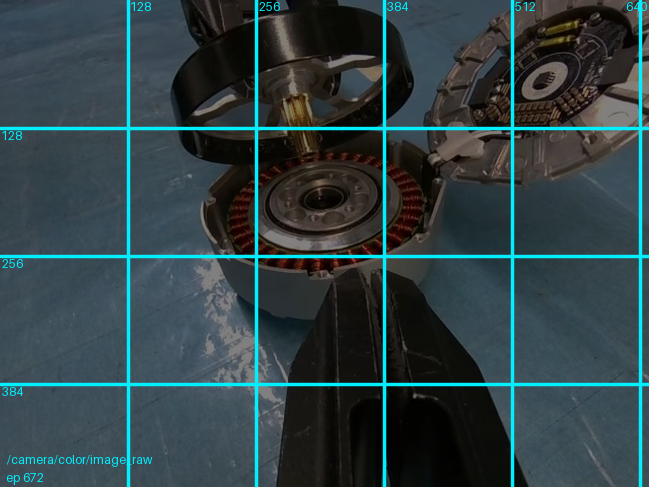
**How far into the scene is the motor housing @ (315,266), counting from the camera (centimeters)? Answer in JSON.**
{"estimate_cm": 14.0}

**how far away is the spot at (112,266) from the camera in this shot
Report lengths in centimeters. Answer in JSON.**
{"estimate_cm": 19.6}

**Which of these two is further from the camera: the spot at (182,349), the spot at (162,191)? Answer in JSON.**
{"estimate": "spot at (162,191)"}

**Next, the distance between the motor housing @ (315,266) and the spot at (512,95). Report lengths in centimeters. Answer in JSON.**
{"estimate_cm": 10.0}

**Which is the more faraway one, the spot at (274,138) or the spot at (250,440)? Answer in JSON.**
{"estimate": "spot at (274,138)"}

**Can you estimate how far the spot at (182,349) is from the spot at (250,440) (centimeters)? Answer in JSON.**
{"estimate_cm": 4.8}

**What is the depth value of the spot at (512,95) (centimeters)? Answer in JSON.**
{"estimate_cm": 15.3}

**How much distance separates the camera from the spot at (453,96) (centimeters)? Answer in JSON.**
{"estimate_cm": 16.9}

